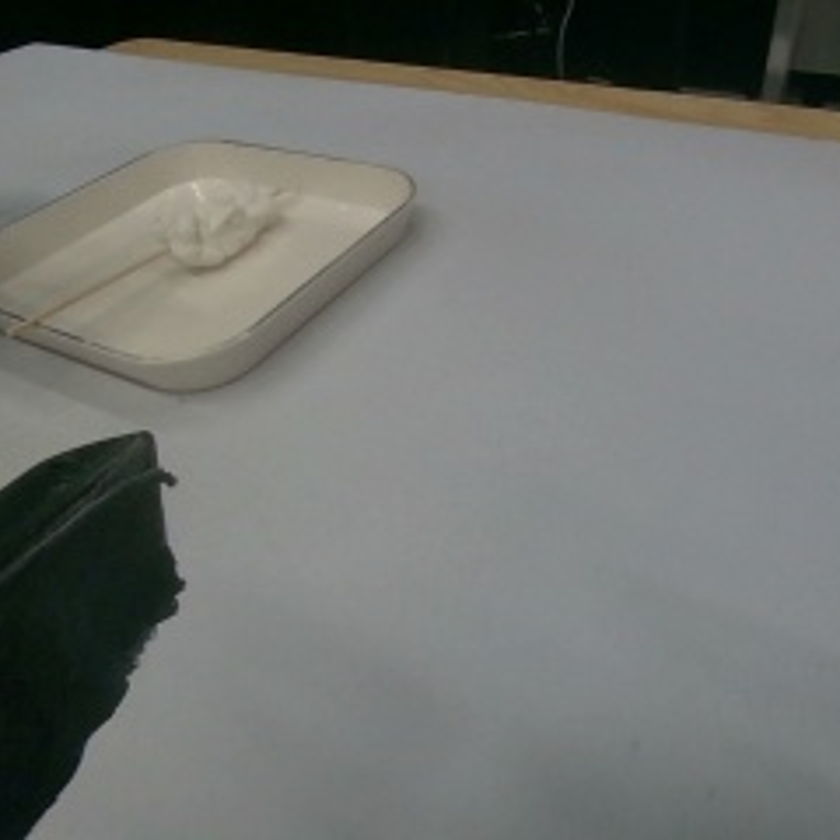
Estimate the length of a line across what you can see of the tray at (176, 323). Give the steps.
Actual span ≈ 15.6 cm
Edge pixels: (37, 342), (385, 168)
Apparent span = √((385 - 37)² + (342 - 168)²) = 389 px
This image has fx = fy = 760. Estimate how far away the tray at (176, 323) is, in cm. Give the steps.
Depth = focal length · actual span / apparent span = 760 · 15.6 / 389 = 30.5 cm
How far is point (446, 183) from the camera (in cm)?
35.8
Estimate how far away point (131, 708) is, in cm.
16.7
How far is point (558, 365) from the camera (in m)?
0.25
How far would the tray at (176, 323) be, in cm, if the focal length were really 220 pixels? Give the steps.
Depth = focal length · actual span / apparent span = 220 · 15.6 / 389 = 8.8 cm
